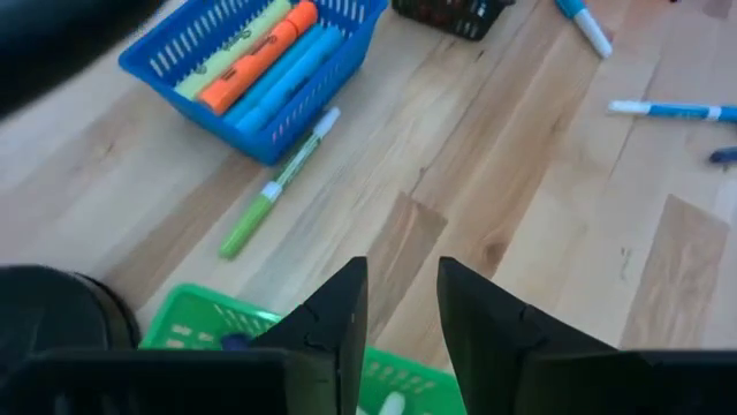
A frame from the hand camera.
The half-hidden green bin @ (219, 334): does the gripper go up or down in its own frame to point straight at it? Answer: Down.
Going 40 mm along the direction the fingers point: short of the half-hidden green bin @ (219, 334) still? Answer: Yes.
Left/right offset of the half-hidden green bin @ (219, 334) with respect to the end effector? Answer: Left: 9.8 cm.
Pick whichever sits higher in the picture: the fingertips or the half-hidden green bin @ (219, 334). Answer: The fingertips.
